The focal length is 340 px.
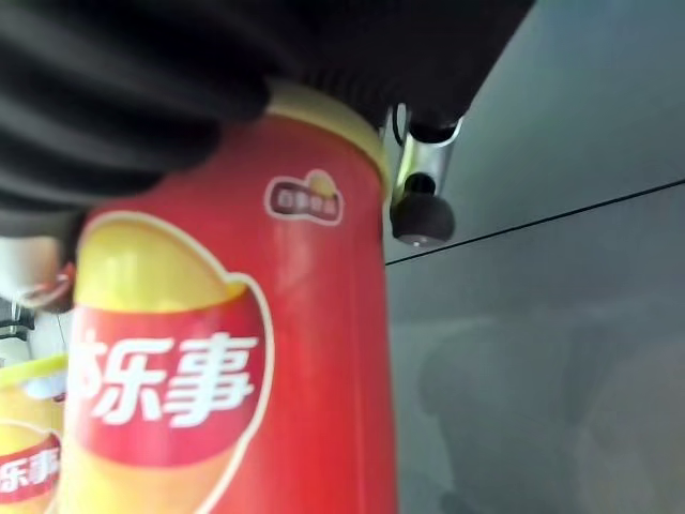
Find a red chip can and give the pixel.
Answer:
(237,352)

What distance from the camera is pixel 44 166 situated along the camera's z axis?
1.95 inches

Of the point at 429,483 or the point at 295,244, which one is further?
the point at 429,483

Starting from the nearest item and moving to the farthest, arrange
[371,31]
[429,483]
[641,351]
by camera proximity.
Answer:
[371,31] → [641,351] → [429,483]

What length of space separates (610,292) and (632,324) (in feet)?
0.041

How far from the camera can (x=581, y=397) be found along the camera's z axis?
131 millimetres

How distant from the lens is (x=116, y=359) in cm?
5.6

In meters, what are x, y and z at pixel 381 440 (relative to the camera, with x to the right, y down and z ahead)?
(0.011, 0.034, 0.070)

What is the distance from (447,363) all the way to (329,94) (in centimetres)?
15.0

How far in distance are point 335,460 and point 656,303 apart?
123 mm

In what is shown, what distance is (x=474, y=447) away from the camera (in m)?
0.167

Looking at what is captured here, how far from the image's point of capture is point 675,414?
4.32 inches

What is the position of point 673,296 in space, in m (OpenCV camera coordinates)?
(0.113, 0.007, 0.109)

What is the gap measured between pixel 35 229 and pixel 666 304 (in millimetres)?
174

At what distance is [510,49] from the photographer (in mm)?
142

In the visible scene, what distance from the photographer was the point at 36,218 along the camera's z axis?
0.202 ft

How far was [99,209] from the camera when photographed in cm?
6.0
